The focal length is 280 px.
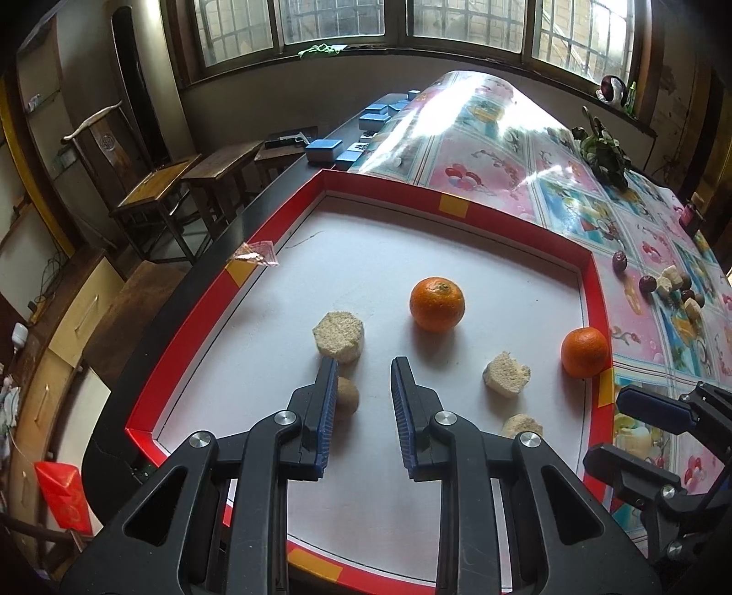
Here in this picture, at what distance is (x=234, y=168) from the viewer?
102.7 cm

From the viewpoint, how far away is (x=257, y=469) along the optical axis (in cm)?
5.8

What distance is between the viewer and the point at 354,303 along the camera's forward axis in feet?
0.607

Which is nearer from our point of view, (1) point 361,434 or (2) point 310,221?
(1) point 361,434

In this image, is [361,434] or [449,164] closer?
[361,434]

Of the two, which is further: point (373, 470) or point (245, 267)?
point (245, 267)

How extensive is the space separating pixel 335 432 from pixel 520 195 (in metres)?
0.321

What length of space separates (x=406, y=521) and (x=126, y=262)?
1.742 m

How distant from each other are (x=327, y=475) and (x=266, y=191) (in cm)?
28.8

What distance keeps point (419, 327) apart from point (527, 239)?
0.133 meters

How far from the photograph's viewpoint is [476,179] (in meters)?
0.289

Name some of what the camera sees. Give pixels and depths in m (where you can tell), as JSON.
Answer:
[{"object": "dark plant ornament", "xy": [601, 153]}, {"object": "brown round fruit", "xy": [347, 396], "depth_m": 0.131}, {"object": "red-rimmed white tray", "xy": [462, 208], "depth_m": 0.219}]

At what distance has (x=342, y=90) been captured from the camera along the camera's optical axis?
1.085 m

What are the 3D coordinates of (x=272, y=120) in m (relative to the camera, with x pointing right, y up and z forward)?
(-0.494, 0.982, 1.271)

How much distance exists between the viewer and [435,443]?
0.236 ft

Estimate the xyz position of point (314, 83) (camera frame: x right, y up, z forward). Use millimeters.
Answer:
(-239, 1061, 1073)

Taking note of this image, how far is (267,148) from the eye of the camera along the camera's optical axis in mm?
1061

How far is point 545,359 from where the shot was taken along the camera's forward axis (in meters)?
0.157
